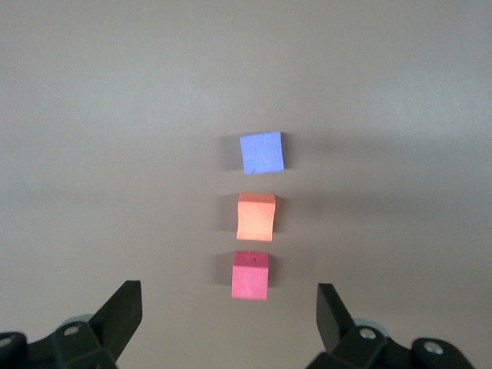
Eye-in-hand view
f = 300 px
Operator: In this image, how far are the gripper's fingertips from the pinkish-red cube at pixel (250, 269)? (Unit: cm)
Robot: about 34.1cm
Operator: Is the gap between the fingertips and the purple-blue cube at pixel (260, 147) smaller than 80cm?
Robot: yep
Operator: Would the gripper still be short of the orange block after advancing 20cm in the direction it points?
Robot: yep
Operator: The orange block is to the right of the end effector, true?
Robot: yep
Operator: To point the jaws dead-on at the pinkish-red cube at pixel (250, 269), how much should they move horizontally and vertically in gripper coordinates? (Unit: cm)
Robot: right by 1.3cm / down by 10.3cm
